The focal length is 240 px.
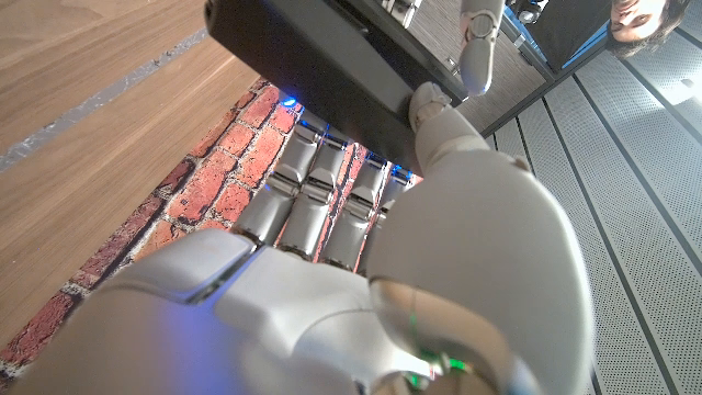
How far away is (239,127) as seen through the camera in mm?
638

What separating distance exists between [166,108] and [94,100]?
5.34 inches

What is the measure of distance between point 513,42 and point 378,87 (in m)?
2.04

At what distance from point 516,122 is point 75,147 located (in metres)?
2.27

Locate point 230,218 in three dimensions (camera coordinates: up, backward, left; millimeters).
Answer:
(-27, -541, 276)

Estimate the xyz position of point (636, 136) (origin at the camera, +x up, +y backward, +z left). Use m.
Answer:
(0.311, -1.191, -1.368)

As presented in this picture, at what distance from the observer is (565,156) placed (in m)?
1.42

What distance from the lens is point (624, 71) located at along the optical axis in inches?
54.16

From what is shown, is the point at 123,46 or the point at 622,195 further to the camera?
the point at 622,195

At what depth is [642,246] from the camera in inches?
39.03

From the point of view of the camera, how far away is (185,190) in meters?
0.52

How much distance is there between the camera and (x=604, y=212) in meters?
1.15

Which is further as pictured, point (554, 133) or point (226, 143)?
point (554, 133)

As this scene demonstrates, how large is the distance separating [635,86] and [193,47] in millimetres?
1994

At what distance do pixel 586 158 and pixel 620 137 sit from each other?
150 millimetres

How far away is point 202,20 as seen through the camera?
368 mm

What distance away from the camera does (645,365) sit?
84.5cm

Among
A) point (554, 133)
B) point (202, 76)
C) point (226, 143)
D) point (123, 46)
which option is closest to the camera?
point (123, 46)

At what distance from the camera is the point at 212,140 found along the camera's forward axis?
1.937 ft

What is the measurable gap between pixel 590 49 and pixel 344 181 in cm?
192.8

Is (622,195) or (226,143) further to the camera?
(622,195)

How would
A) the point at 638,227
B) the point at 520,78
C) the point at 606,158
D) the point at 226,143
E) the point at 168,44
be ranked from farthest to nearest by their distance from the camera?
the point at 520,78
the point at 606,158
the point at 638,227
the point at 226,143
the point at 168,44

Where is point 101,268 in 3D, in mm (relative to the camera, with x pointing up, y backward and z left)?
(-97, -410, 426)
